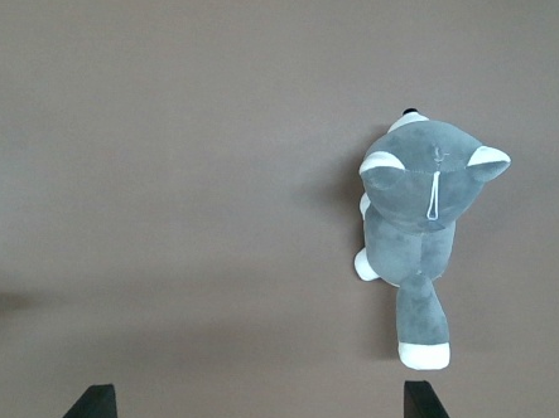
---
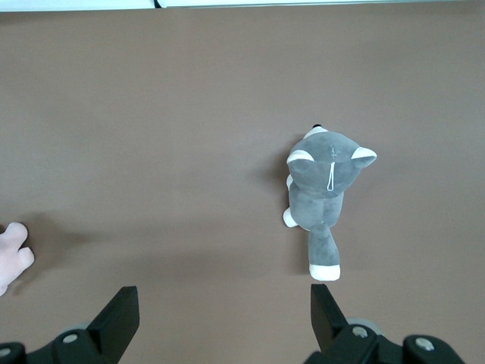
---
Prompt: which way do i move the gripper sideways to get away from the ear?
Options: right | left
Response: left

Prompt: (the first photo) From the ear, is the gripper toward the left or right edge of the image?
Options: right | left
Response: left

